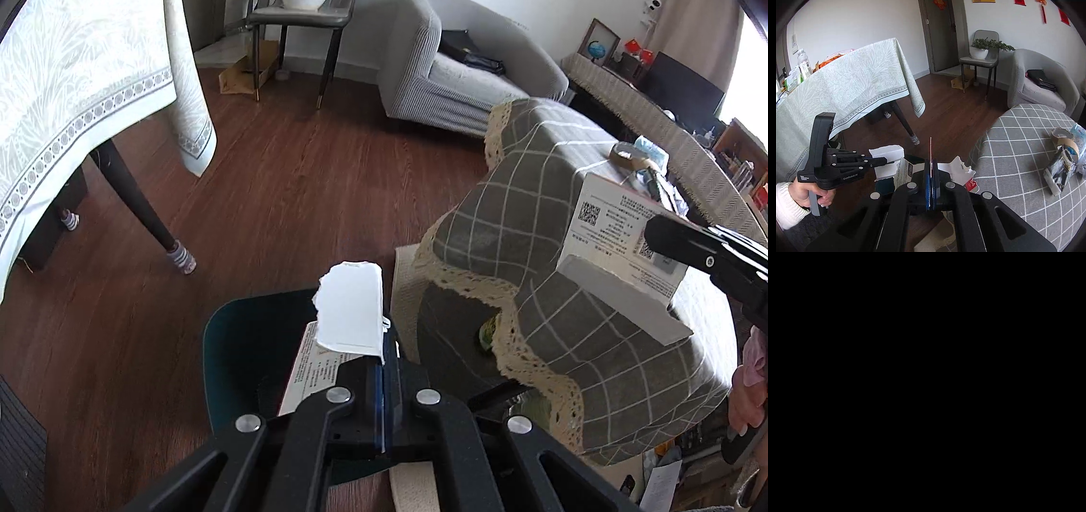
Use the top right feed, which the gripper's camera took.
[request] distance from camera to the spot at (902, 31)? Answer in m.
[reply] Somewhere near 1.382 m.
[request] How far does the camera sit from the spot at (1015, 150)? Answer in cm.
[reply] It's roughly 16.0 cm from the lens.
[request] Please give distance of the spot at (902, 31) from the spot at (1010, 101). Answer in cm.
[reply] Roughly 185.1 cm.
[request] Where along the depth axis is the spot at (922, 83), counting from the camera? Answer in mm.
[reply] Close to 1840 mm.
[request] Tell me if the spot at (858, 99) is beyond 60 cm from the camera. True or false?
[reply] False
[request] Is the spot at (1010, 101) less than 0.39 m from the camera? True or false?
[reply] False
